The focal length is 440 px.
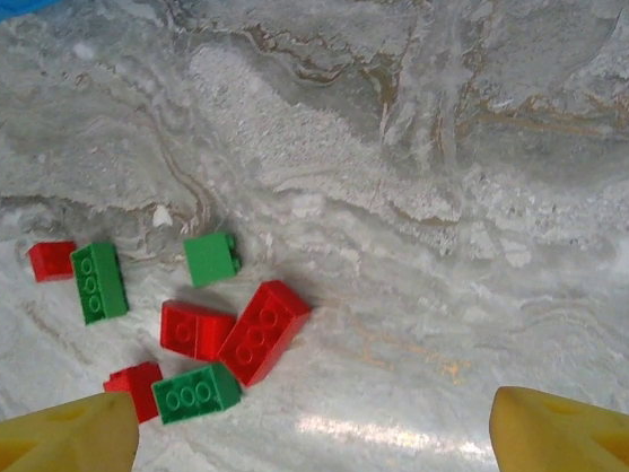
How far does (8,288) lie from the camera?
46.7 cm

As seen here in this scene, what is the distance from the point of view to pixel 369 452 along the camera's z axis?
26.3 centimetres

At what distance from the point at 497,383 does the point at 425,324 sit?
47 mm

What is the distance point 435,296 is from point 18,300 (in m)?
0.436

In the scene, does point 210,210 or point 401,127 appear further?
point 210,210

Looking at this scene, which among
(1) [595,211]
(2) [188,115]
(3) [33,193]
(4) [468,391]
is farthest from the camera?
(3) [33,193]

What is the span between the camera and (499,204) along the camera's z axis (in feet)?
0.742

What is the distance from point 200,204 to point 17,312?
285 mm

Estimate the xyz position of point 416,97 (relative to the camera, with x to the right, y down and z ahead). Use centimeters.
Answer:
(5.6, -7.7, 24.7)

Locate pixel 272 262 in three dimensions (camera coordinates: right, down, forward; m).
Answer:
(-0.028, 0.018, 0.296)

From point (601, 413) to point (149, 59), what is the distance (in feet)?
1.223

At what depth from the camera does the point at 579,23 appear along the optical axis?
20.8 cm

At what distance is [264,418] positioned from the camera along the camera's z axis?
30.1 cm

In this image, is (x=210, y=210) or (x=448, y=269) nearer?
(x=448, y=269)

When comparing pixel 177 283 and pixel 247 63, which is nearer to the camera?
pixel 247 63

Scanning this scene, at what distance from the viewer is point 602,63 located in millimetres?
203

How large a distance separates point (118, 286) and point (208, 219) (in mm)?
108

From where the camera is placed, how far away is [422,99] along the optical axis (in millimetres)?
245

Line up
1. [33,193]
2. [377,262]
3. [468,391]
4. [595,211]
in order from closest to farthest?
[595,211] < [468,391] < [377,262] < [33,193]

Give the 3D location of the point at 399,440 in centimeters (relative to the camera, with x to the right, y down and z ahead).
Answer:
(4.9, 12.0, 25.4)

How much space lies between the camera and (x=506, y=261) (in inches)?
8.85

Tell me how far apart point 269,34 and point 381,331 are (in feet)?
0.675

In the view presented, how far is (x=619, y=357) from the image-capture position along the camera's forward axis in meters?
0.201
